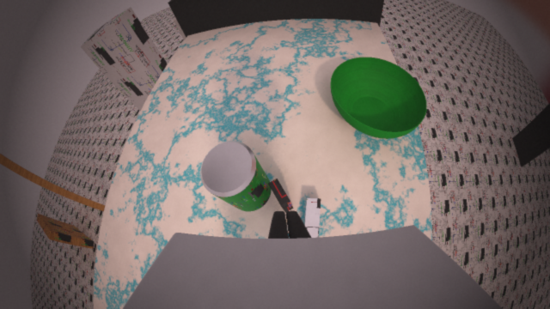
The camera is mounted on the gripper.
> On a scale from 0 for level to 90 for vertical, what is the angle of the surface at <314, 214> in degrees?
0°
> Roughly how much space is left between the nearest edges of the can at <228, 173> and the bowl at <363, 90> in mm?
149 millimetres
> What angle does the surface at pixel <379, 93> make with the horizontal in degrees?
36°
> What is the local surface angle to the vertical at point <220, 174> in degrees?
90°
